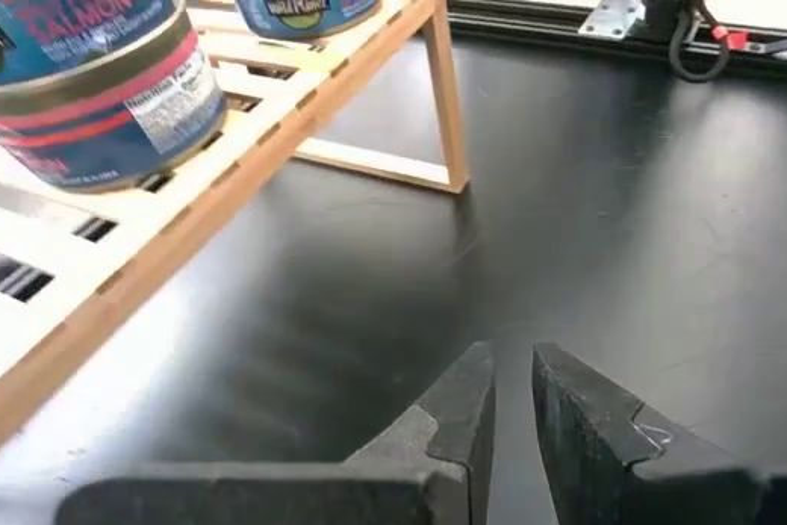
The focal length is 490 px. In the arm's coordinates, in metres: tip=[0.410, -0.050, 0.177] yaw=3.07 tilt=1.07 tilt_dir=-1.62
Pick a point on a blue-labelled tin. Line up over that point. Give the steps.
Blue-labelled tin: pixel (43, 35)
Going straight down, the gripper lands: below the image
Offset right in the image ≈ -0.133 m
Offset up in the image ≈ 0.089 m
Image right, in the arm's axes = (cos(yaw), sin(yaw)) = (cos(3.07), sin(3.07)) = (-0.997, 0.072)
Image up, in the arm's axes = (-sin(yaw), cos(yaw)) = (-0.072, -0.997)
Move = offset right · image right + offset up · image up = -0.133 · (-0.997, 0.072) + 0.089 · (-0.072, -0.997) = (0.126, -0.098) m
Target = tip + move = (0.410, -0.050) + (0.126, -0.098) = (0.536, -0.148) m
Length of the move = √(0.126² + (-0.098)²) = 0.160 m
Lined up before moving (within 0.02 m)? 0.160 ≥ 0.02, so no
